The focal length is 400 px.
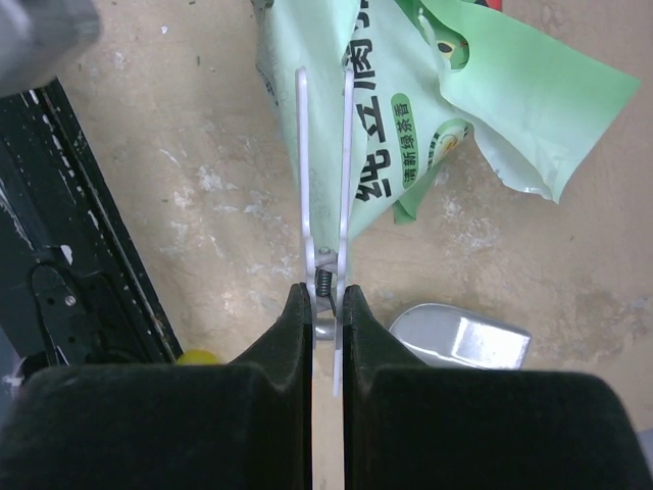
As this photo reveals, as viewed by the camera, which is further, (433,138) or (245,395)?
(433,138)

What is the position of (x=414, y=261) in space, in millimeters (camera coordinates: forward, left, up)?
(380, -77, -11)

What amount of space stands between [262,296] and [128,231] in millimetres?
135

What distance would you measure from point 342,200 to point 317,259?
0.078ft

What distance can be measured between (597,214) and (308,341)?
1.246 feet

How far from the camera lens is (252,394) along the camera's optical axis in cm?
4.3

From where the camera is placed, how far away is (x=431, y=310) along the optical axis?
38.4 cm

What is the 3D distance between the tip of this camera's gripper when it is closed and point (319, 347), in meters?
0.260

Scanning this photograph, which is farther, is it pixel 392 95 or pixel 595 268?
pixel 595 268

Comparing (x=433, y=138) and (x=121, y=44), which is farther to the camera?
(x=121, y=44)

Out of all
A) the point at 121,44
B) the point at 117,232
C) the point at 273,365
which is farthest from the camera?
the point at 117,232

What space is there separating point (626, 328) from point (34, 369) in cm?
58.9

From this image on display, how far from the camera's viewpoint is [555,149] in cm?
25.5

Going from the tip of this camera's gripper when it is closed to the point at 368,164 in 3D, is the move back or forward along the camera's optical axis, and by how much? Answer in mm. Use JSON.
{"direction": "forward", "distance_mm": 65}

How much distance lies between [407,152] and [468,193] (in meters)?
0.172

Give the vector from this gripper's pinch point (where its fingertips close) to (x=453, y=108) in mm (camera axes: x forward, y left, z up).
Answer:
(71, -68, 94)

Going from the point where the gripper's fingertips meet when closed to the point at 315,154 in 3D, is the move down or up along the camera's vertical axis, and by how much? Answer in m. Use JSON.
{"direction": "up", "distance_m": 0.056}

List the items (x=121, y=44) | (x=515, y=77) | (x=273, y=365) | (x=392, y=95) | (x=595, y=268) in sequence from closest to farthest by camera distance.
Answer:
(x=273, y=365), (x=392, y=95), (x=515, y=77), (x=121, y=44), (x=595, y=268)

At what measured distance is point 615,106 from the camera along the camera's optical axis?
0.824 feet

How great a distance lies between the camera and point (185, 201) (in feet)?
1.171

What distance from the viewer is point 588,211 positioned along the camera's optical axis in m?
0.376

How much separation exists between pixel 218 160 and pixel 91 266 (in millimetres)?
153

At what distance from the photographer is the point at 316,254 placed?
148 mm

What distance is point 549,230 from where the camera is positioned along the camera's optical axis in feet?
1.242

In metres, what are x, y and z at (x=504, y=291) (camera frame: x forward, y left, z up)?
(0.391, -0.168, -0.040)

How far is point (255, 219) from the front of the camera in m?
0.364

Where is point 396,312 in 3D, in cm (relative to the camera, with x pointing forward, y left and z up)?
(39.1, -6.1, -6.1)
